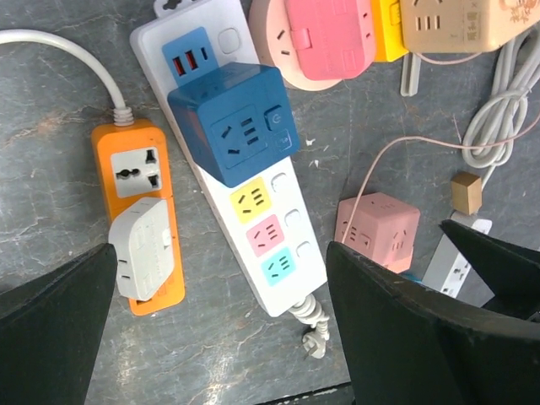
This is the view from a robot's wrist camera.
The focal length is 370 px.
(1) Suppose the robot picks up the blue cube plug, then the orange socket block near (115, 139). Which way does its hand move between the picks, right or left?
Solution: left
(2) Which direction, right or left as seen in the image, should the orange socket block near (115, 139) be nudged to get it farther from the white power strip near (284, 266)?
Solution: left
(3) At a constant speed, which of the white power strip or the orange socket block near (115, 139) would the camera reach sooner if heading straight for it?
Solution: the orange socket block
(4) Suppose the lens is sharp at the distance of the blue cube plug. Is the white power strip blurry from being behind the focus or in front of the focus?
Solution: behind the focus
(5) Suppose a hand presses on the camera-view left side of the white power strip and shoves it sideways; will the white power strip go toward the gripper or away from the gripper?
Solution: away from the gripper
